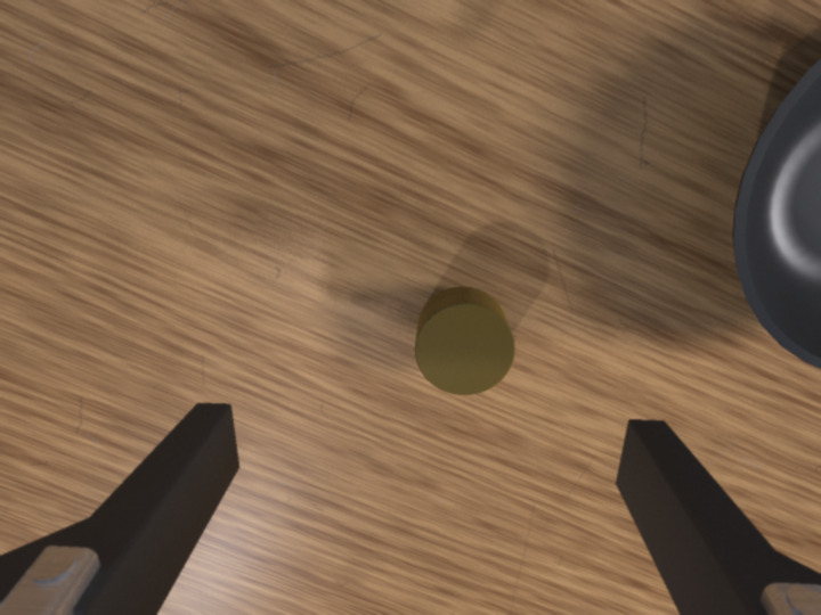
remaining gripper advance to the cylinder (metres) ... 0.062
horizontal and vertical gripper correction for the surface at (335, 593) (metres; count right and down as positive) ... (-0.040, +0.138)
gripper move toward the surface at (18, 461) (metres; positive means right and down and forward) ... (-0.173, +0.074, +0.080)
